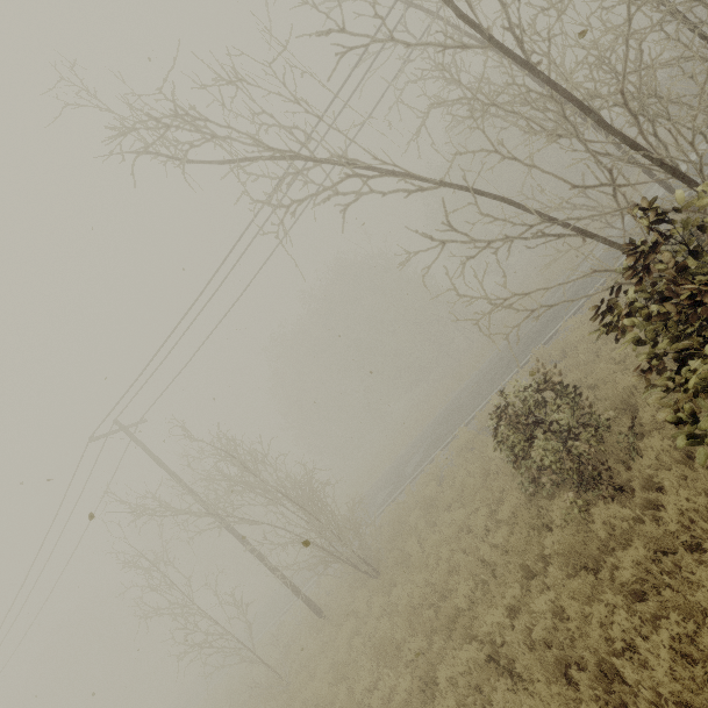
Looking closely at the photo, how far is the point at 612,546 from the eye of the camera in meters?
5.92

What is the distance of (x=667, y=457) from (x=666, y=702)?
3.41m

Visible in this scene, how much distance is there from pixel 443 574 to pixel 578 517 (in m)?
4.02

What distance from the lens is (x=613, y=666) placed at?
16.4 feet

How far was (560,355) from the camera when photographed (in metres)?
13.6

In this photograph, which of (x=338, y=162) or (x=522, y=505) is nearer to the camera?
(x=338, y=162)

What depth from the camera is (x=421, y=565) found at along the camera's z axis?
10.5m

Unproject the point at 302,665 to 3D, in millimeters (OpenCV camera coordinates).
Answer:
(-1833, 11156, 13316)

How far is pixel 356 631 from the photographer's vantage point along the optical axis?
11854 millimetres

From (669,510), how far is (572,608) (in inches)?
75.7

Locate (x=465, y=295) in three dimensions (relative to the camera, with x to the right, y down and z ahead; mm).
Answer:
(2196, -1141, 7334)

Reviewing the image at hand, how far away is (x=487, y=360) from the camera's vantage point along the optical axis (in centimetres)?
2384

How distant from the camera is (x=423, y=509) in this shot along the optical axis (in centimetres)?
1404

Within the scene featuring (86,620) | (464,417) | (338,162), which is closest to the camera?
(338,162)

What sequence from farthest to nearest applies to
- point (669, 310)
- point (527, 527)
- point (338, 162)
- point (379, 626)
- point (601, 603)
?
point (379, 626), point (527, 527), point (338, 162), point (601, 603), point (669, 310)

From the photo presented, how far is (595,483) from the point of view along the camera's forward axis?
6923 millimetres

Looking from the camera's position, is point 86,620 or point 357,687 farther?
point 86,620

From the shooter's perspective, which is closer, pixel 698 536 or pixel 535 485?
pixel 698 536

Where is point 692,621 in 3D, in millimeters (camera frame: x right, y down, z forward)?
(3800, 3006, 4201)
